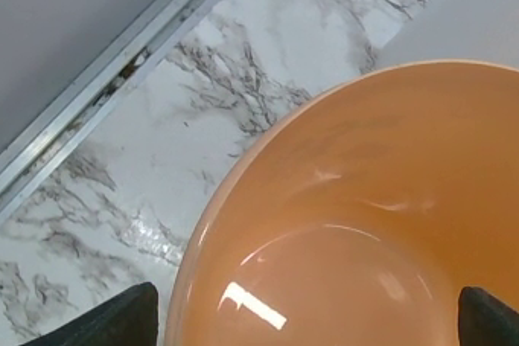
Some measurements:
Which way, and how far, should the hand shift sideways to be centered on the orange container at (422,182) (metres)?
0.053 m right.

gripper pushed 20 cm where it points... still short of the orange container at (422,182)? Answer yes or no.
No.

